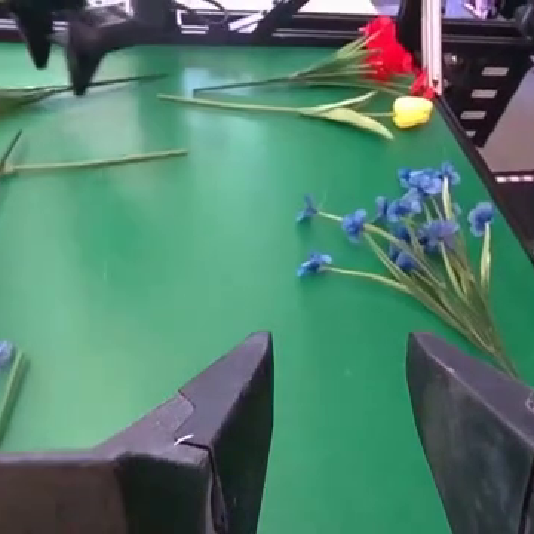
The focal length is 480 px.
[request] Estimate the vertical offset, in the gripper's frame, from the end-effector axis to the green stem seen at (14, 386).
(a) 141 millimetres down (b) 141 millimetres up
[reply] a
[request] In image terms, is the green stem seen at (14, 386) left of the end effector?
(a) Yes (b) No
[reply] a
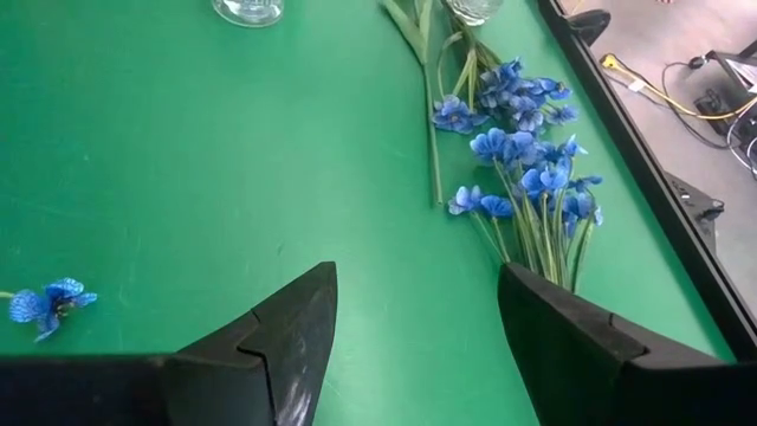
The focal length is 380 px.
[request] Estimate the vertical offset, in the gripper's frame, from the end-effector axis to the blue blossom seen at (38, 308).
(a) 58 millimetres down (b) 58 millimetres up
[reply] a
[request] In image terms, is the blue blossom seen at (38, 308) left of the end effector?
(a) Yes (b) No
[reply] a
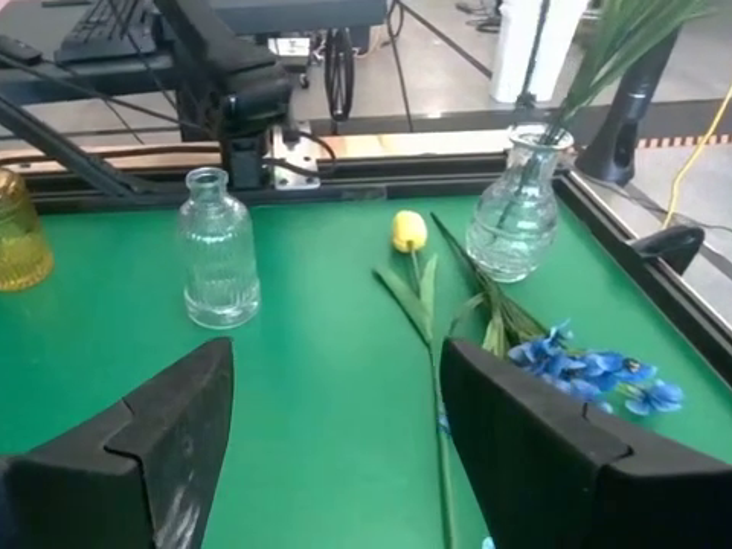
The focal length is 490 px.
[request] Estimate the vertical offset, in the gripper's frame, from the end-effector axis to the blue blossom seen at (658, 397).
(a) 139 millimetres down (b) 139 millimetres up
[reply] a
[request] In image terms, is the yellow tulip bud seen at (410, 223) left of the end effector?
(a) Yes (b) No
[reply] b
